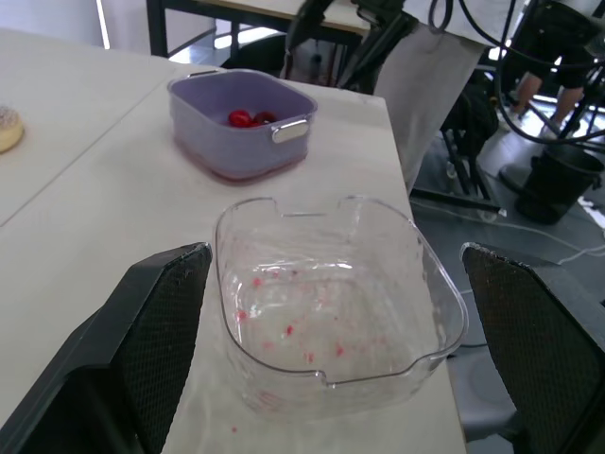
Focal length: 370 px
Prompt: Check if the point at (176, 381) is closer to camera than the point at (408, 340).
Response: yes

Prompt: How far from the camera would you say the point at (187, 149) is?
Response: about 45.7 cm

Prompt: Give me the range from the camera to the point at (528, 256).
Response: about 7.9 cm

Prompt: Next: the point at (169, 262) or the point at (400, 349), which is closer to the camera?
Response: the point at (169, 262)

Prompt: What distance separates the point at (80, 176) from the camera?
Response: about 39.0 cm

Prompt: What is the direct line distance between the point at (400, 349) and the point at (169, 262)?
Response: about 25.0 cm

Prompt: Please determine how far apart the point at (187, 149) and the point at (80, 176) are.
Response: about 12.2 cm

